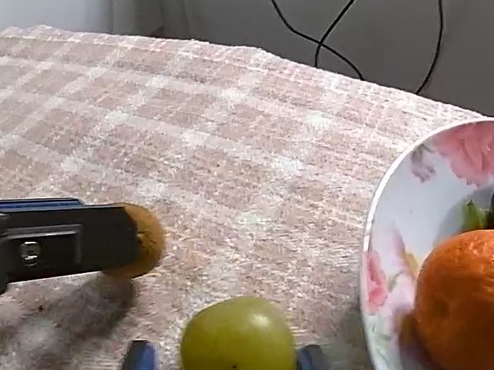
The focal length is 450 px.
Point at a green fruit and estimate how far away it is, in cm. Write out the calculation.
Pixel: (237, 353)
Edges: (179, 357), (295, 352)
Size in pixels = √((295 - 179)² + (357 - 352)²) = 116 px
True size ≈ 3.1 cm
Depth = focal length · true size / size in pixels = 450 · 3.1 / 116 = 12.0 cm
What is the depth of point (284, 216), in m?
0.176
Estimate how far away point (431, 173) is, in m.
0.145
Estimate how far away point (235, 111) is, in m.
0.223
